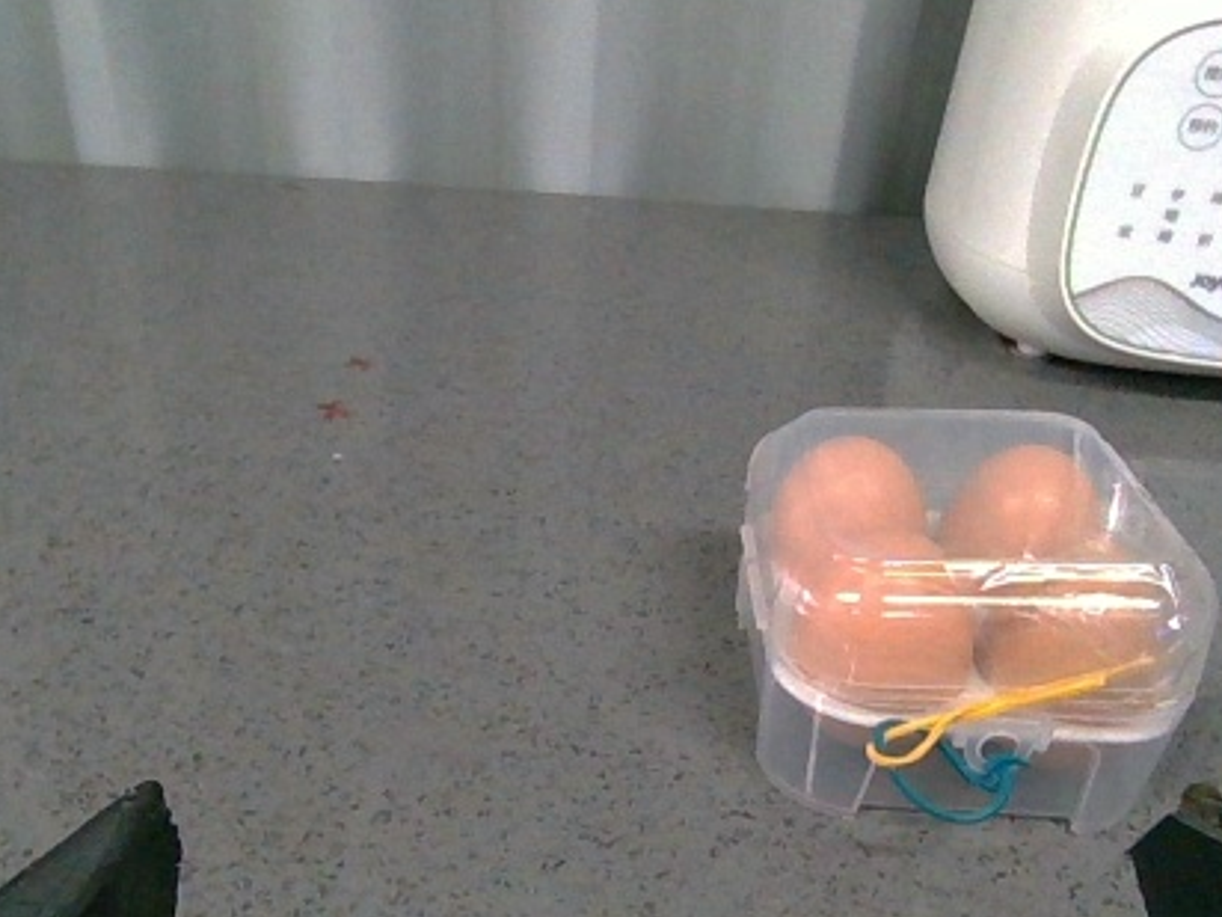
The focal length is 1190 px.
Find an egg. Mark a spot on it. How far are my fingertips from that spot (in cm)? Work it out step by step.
Where the fingertips would meet: pixel (656, 829), depth ≈ 10.2 cm
Egg: pixel (1024, 503), depth ≈ 29.3 cm
Forward = object depth − fingertip depth = 29.3 − 10.2 = 19.1 cm
Right of the fingertips ≈ 10.8 cm
Down from the fingertips ≈ -4.0 cm
Straight-line distance = √(forward² + right² + down²) = √(19.1² + 10.8² + (-4.0)²) = 22.3 cm
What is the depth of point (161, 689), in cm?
30.5
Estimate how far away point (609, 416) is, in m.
0.461
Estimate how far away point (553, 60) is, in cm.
70.5
